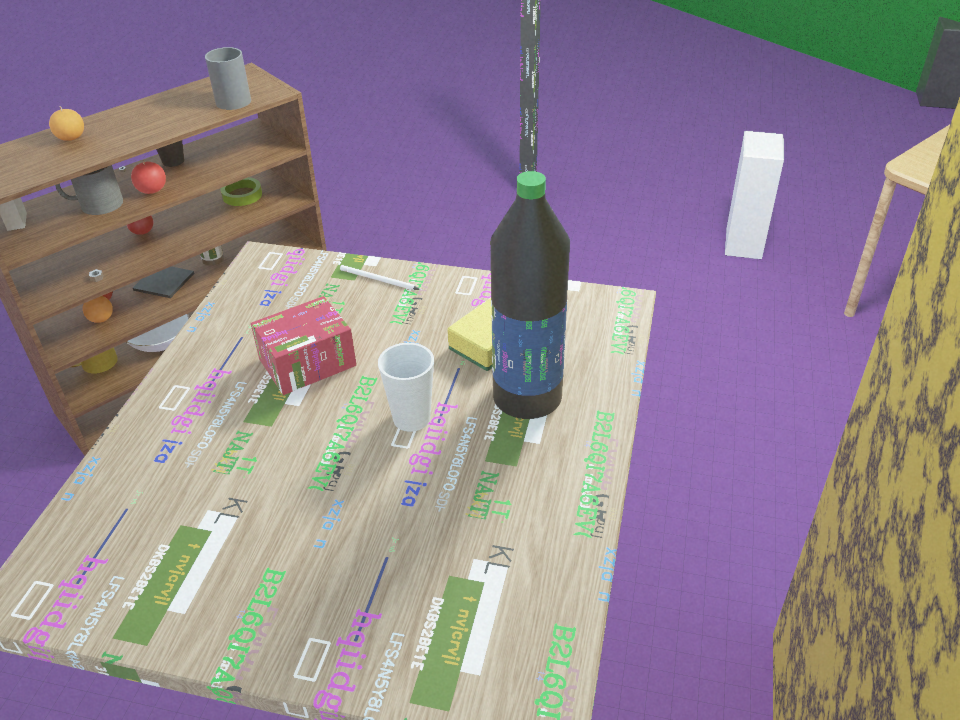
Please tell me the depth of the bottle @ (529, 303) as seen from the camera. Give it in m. 0.999
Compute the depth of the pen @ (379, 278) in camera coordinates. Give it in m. 1.335
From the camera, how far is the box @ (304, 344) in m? 1.136
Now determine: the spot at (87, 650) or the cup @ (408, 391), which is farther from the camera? cup @ (408, 391)
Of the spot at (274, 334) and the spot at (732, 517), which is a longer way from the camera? spot at (732, 517)
